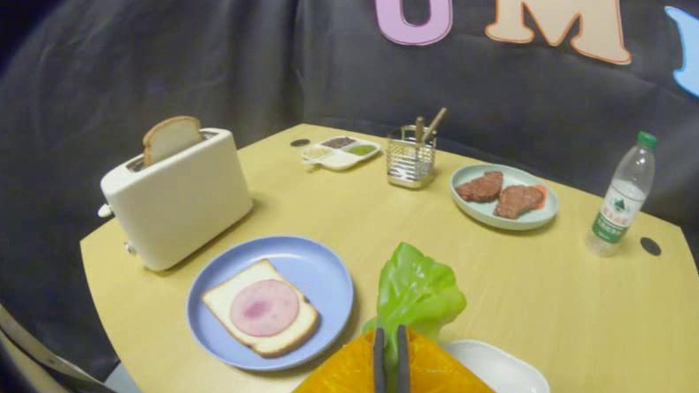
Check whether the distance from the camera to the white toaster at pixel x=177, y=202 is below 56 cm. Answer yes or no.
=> yes
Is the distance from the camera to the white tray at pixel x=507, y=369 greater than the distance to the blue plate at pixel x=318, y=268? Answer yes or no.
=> no
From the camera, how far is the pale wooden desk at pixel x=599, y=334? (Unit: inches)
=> about 8.1 in
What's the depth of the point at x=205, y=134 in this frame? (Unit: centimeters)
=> about 41.1 cm
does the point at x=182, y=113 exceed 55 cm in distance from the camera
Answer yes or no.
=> yes
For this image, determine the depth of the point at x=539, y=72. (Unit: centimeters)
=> about 51.7 cm
